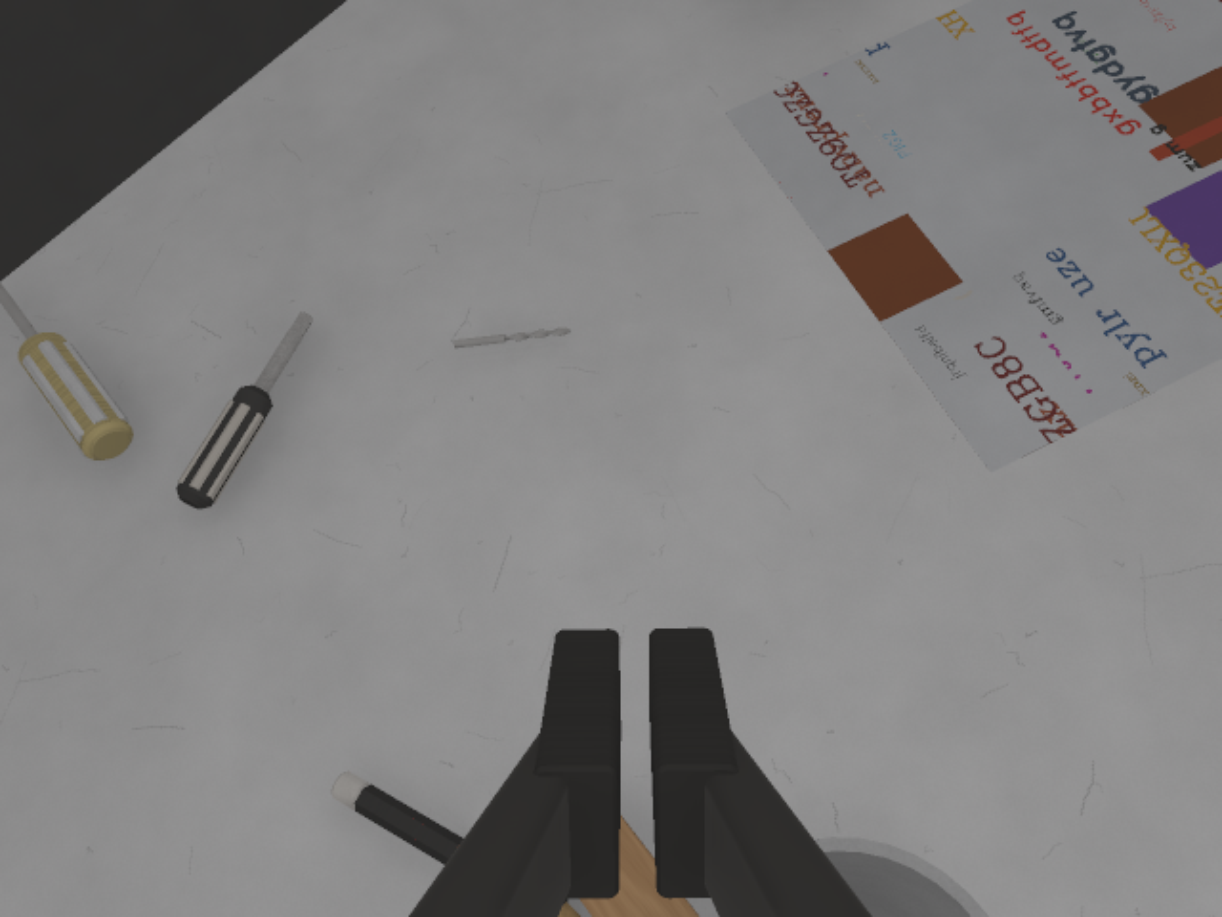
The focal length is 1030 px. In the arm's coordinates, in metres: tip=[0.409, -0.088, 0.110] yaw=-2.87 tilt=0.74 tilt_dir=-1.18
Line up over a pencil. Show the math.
Pencil: at (403, 820)
Spot straight below the gripper: (704, 842)
Error right in the image ≈ -0.100 m
Error up in the image ≈ 0.008 m
Image right, in the arm's axes = (cos(yaw), sin(yaw)) = (cos(-2.87), sin(-2.87)) = (-0.963, -0.268)
Image up, in the arm's axes = (-sin(yaw), cos(yaw)) = (0.268, -0.963)
Move = error right · image right + error up · image up = -0.100 · (-0.963, -0.268) + 0.008 · (0.268, -0.963) = (0.098, 0.019) m
Goal = tip + move = (0.409, -0.088) + (0.098, 0.019) = (0.507, -0.069) m
Distance to move = √(0.098² + 0.019²) = 0.100 m
Lined up to begin with (within 0.02 m)? 0.100 ≥ 0.02, so no
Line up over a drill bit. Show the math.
Drill bit: at (503, 337)
Spot straight below the gripper: (704, 842)
Error right in the image ≈ -0.076 m
Error up in the image ≈ 0.201 m
Image right, in the arm's axes = (cos(yaw), sin(yaw)) = (cos(-2.87), sin(-2.87)) = (-0.963, -0.268)
Image up, in the arm's axes = (-sin(yaw), cos(yaw)) = (0.268, -0.963)
Move = error right · image right + error up · image up = -0.076 · (-0.963, -0.268) + 0.201 · (0.268, -0.963) = (0.127, -0.173) m
Goal = tip + move = (0.409, -0.088) + (0.127, -0.173) = (0.536, -0.261) m
Distance to move = √(0.127² + (-0.173)²) = 0.215 m
Lined up to begin with (within 0.02 m)? 0.215 ≥ 0.02, so no
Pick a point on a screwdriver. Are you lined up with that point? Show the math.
Screwdriver: at (235, 428)
Spot straight below the gripper: (704, 842)
Error right in the image ≈ -0.182 m
Error up in the image ≈ 0.159 m
Image right, in the arm's axes = (cos(yaw), sin(yaw)) = (cos(-2.87), sin(-2.87)) = (-0.963, -0.268)
Image up, in the arm's axes = (-sin(yaw), cos(yaw)) = (0.268, -0.963)
Move = error right · image right + error up · image up = -0.182 · (-0.963, -0.268) + 0.159 · (0.268, -0.963) = (0.218, -0.104) m
Goal = tip + move = (0.409, -0.088) + (0.218, -0.104) = (0.627, -0.192) m
Distance to move = √(0.218² + (-0.104)²) = 0.242 m
Lined up (within 0.02 m)? 0.242 ≥ 0.02, so no
